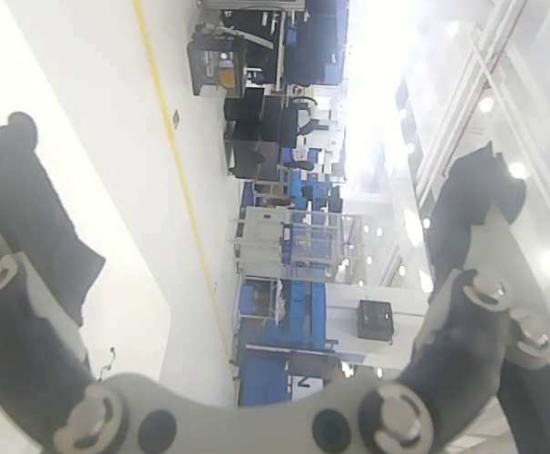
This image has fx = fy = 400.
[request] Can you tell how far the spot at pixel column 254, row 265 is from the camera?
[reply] Around 678.2 centimetres
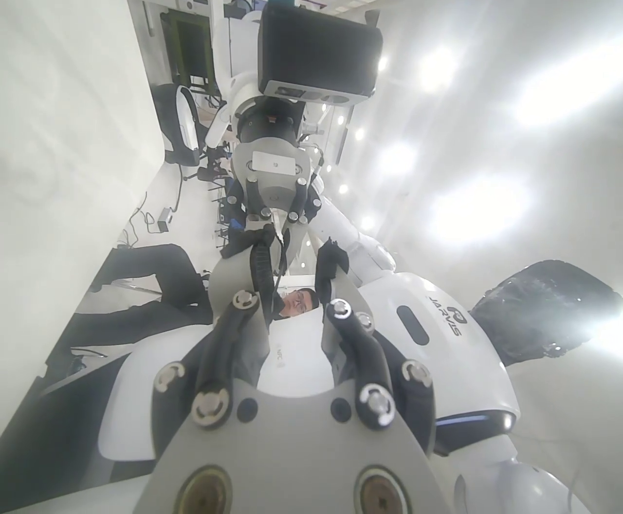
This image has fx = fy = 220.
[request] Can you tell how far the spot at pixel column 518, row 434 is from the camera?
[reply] Around 231.8 centimetres
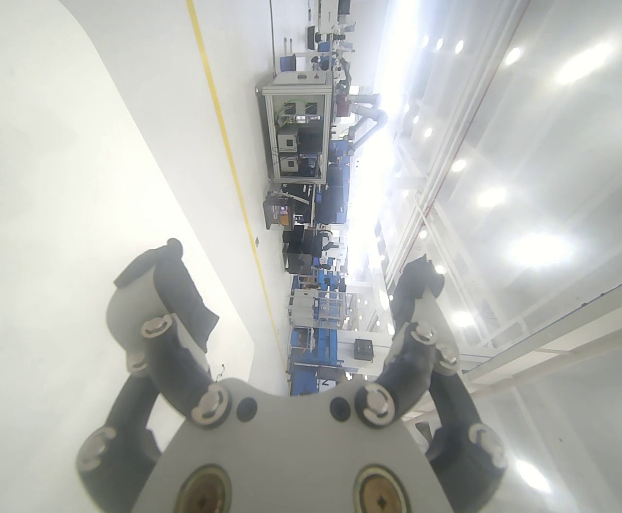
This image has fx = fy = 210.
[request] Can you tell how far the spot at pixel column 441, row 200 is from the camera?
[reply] Around 848.9 centimetres
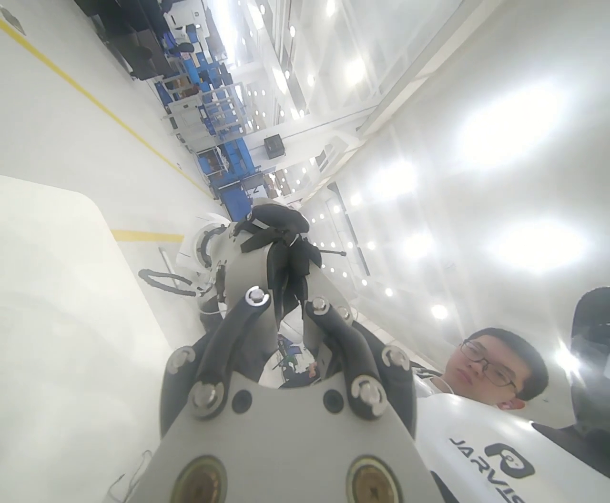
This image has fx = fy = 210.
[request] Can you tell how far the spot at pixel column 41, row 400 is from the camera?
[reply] Around 32.8 centimetres
